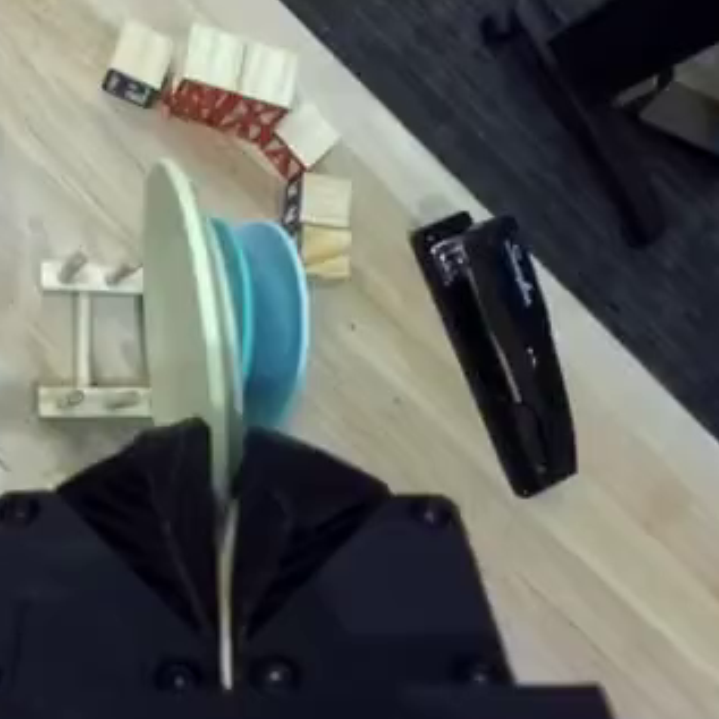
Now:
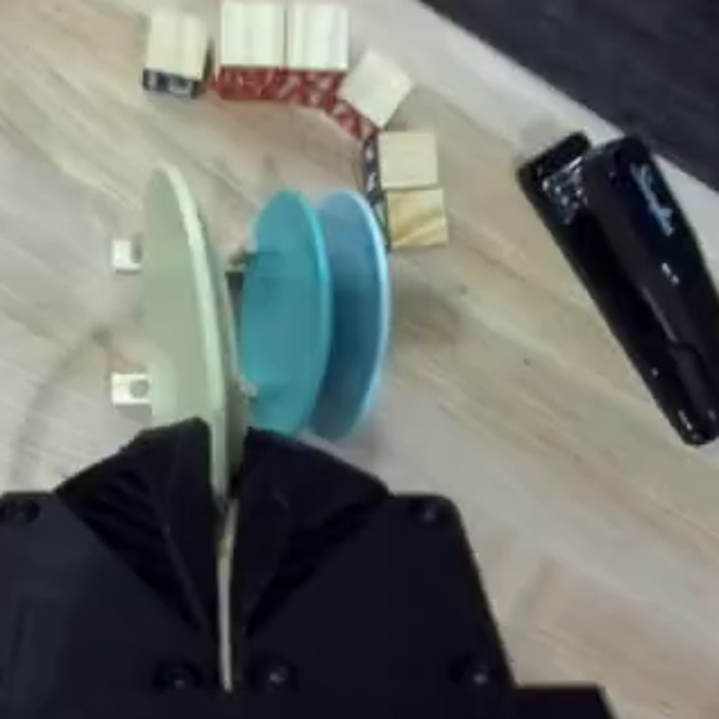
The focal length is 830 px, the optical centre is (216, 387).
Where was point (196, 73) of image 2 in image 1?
[155, 84]
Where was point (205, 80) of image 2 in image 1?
[161, 92]
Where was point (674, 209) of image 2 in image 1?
[534, 285]
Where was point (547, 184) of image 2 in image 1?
[435, 250]
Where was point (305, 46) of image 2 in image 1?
[257, 80]
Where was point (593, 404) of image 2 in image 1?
[445, 447]
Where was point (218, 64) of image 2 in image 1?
[179, 78]
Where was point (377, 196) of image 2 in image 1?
[295, 227]
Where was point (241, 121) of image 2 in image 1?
[183, 138]
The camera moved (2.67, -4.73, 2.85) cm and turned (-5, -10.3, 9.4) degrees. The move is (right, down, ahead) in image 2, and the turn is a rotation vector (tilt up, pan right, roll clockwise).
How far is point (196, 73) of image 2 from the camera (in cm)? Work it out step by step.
In image 1: (155, 84)
Lens distortion: small
Corrected for the turn = (155, 84) rotated by (5, 10.3, -9.4) degrees = (248, 2)
Parallax in y = 2 - 73 = -71 px
Pixels from centre = 2 - 387 = -385 px
Depth = (focal length * move down - pixels from centre * move ahead) / parallax = (830 * (-4.73) - (-385) * 2.85) / (-71) = (-3925.9 - (-1097.25)) / (-71) = -2828.65 / (-71) = 39.8 cm
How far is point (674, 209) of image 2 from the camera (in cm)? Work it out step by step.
In image 1: (534, 285)
Lens distortion: small
Corrected for the turn = (534, 285) rotated by (5, 10.3, -9.4) degrees = (697, 128)
Parallax in y = 128 - 209 = -81 px
Pixels from centre = 128 - 387 = -259 px
Depth = (focal length * move down - pixels from centre * move ahead) / parallax = (830 * (-4.73) - (-259) * 2.85) / (-81) = (-3925.9 - (-738.15)) / (-81) = -3187.75 / (-81) = 39.4 cm
